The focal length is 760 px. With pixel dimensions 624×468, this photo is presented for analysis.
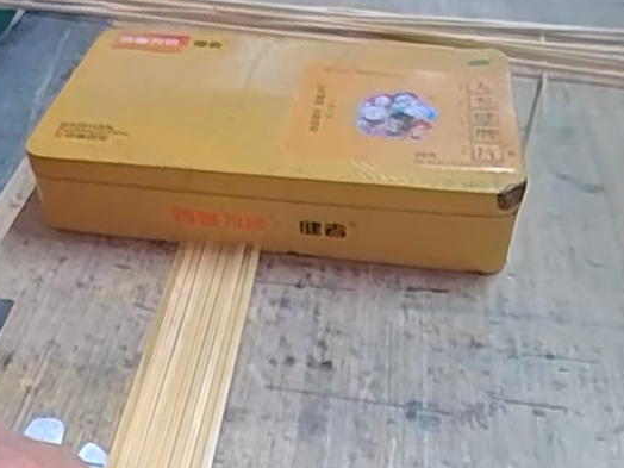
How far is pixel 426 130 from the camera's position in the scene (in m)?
0.29

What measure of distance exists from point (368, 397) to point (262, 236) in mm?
77

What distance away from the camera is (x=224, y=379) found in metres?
0.24

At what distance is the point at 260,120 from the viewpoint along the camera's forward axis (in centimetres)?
29.4

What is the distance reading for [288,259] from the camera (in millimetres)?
293

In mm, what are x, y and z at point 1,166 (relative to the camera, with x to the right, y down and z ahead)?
(-139, -31, 332)

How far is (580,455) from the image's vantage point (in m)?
0.23

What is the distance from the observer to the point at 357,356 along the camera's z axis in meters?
0.26

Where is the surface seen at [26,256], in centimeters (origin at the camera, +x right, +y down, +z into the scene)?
(-11.2, 0.9, 29.1)

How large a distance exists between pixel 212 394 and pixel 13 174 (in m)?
0.16

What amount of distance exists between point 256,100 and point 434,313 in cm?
10.9

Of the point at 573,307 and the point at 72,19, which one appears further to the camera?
the point at 72,19

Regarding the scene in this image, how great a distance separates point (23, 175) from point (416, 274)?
0.17 metres

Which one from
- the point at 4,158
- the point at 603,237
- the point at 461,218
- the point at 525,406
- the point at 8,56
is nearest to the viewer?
the point at 525,406

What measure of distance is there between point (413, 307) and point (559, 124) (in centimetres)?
14.2

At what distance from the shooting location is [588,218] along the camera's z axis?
12.37 inches

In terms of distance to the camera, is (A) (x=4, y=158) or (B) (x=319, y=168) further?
(A) (x=4, y=158)

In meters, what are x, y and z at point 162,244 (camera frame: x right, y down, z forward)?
(-0.059, 0.004, 0.297)

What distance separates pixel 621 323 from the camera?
0.27 m

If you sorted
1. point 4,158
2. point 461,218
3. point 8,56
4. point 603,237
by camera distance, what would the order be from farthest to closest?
point 8,56, point 4,158, point 603,237, point 461,218

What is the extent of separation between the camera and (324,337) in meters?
0.26

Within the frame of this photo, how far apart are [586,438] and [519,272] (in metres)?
0.07

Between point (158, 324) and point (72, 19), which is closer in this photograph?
point (158, 324)
